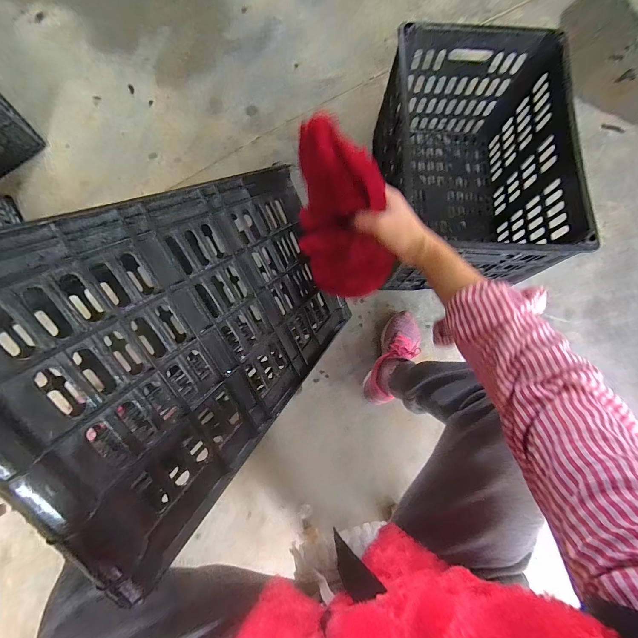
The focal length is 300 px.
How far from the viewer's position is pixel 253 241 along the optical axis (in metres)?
0.408

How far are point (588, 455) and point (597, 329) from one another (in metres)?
0.843

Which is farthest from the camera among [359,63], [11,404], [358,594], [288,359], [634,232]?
[359,63]

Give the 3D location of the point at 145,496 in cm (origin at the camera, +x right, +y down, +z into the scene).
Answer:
(-14.8, 15.2, 25.8)

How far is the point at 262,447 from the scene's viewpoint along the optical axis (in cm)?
72.8

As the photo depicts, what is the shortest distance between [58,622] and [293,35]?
1432 millimetres

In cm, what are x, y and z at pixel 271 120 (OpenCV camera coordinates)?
(-14.1, -58.3, 88.7)

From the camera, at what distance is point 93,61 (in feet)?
3.082

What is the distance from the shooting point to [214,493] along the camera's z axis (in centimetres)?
30.6

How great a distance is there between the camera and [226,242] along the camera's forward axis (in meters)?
0.373

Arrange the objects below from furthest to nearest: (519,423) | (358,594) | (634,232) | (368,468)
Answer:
(634,232), (368,468), (358,594), (519,423)

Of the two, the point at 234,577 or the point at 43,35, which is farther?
the point at 43,35

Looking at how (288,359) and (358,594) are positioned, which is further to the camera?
(288,359)

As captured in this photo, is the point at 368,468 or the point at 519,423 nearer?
the point at 519,423

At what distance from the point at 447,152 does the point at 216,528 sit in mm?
1145

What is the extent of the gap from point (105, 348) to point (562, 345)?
1.301 ft

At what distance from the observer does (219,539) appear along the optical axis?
0.694 meters

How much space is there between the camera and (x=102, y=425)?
0.798 ft

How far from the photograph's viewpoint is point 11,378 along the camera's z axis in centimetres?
20.5

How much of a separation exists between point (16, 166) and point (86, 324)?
1027 mm

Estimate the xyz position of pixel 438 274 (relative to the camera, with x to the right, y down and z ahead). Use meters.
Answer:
(0.138, -0.052, 0.351)

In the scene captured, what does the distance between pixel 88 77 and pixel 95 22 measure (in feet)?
0.693

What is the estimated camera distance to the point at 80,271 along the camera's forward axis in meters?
0.246
